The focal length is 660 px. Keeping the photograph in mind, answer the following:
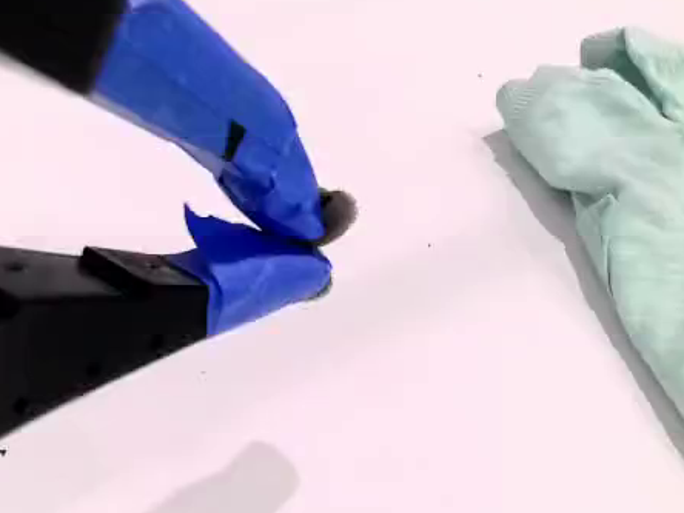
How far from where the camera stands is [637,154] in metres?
0.192

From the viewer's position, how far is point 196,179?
263 millimetres

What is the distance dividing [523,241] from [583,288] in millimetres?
30

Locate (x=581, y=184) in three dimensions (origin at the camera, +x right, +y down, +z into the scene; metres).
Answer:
(0.070, -0.023, 0.190)

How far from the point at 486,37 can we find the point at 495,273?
246 mm

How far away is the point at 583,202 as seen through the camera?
0.629 ft

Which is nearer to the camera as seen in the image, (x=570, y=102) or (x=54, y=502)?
(x=54, y=502)

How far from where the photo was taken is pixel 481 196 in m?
0.229

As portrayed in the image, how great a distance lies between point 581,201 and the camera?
0.193 metres

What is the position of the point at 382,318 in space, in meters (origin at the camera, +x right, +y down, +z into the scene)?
(0.011, 0.019, 0.178)

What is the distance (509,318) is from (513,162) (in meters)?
0.097

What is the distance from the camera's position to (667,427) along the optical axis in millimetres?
136

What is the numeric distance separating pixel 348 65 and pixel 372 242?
18.8 centimetres

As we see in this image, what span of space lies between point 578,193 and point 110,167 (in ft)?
0.609

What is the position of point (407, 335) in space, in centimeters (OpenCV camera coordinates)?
(1.7, 2.3, 17.1)

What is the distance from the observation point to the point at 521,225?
0.686ft

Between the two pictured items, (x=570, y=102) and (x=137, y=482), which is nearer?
(x=137, y=482)

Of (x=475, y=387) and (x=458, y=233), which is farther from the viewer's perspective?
(x=458, y=233)

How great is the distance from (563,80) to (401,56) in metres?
0.160

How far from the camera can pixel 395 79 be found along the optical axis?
33.9 cm

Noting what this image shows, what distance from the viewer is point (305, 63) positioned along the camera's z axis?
0.370 metres
